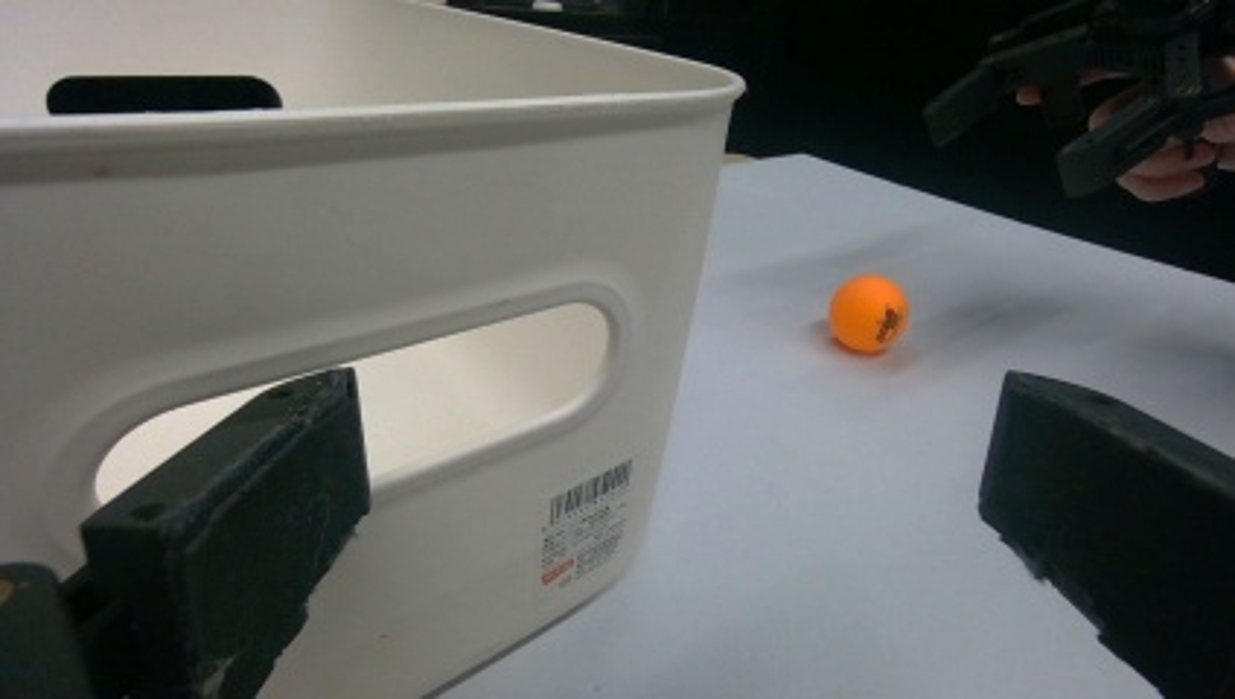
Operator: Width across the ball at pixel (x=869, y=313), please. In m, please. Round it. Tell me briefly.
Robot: The breadth of the ball at pixel (x=869, y=313) is about 0.04 meters.
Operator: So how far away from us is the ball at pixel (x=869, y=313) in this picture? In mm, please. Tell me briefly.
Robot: The camera sees the ball at pixel (x=869, y=313) at a depth of 322 millimeters.
